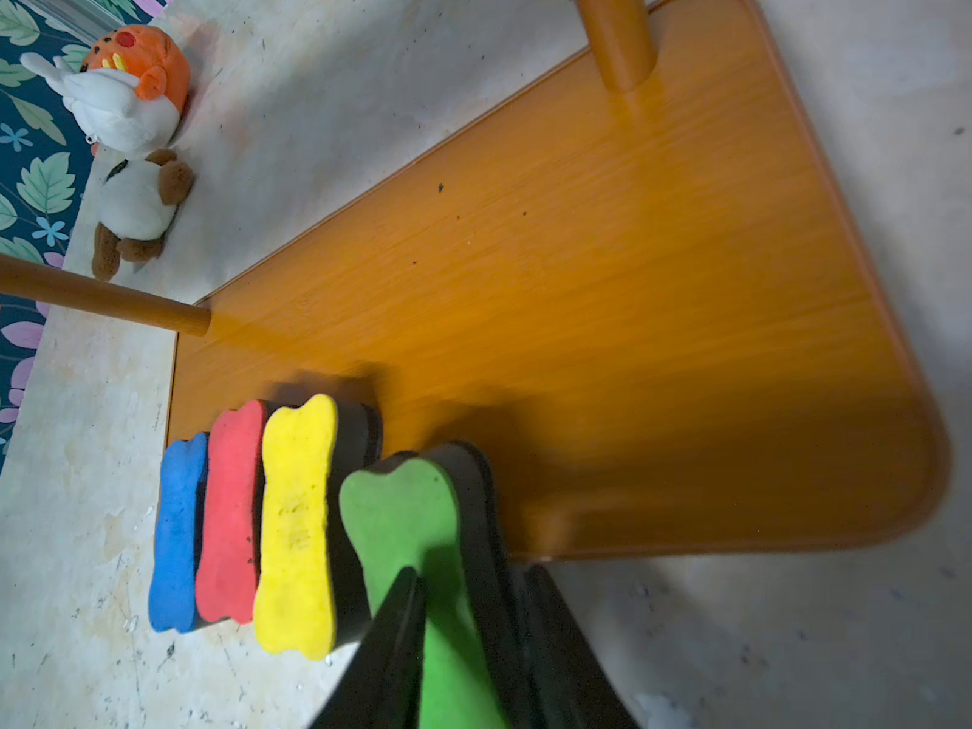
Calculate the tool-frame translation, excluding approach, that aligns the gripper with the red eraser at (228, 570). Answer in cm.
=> 8.1 left / 3.8 down
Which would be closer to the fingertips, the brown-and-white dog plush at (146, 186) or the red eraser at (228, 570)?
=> red eraser
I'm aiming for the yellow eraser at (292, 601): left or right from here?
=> left
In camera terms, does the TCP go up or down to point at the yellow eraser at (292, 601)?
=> down
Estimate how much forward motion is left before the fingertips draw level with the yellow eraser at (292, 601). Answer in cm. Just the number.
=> 1.5
